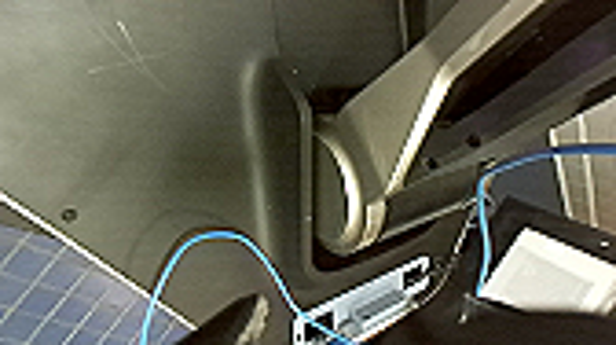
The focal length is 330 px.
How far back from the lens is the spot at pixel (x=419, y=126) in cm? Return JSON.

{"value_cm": 21.8}

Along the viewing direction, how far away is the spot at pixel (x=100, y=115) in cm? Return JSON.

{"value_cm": 22.5}

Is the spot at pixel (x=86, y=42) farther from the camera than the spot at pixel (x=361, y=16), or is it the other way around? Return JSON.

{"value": "spot at pixel (x=361, y=16)"}

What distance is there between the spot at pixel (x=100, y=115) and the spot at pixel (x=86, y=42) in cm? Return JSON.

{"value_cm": 4.7}

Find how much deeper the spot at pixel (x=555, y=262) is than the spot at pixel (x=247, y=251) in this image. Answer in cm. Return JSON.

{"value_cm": 52.1}

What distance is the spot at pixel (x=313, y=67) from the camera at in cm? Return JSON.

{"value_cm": 34.0}

